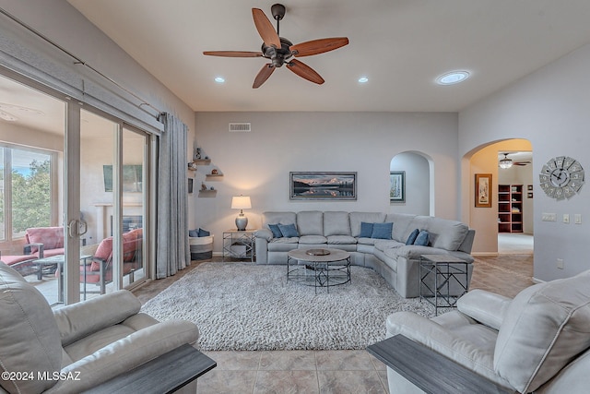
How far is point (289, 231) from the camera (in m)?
4.941
